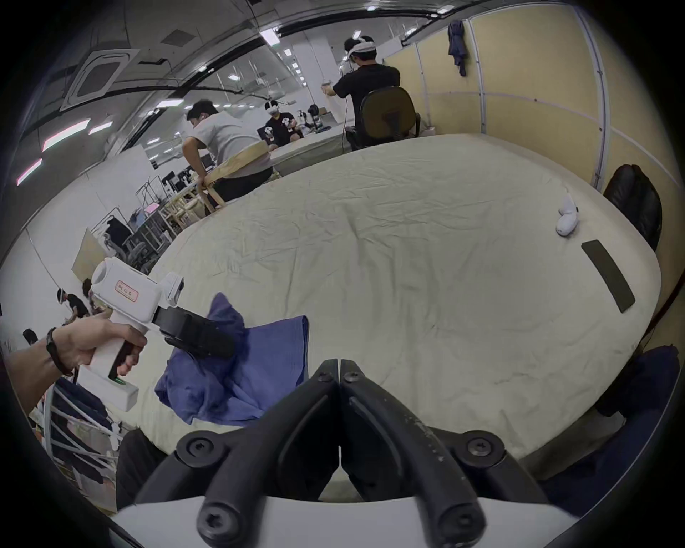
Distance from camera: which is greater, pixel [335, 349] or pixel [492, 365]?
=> pixel [335, 349]
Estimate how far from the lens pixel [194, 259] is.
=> 61.7 cm
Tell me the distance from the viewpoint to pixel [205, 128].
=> 79.2 cm
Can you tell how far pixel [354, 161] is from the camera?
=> 77.5 cm
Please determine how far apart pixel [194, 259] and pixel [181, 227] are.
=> 307.4 cm
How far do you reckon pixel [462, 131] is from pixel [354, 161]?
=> 138.0 cm
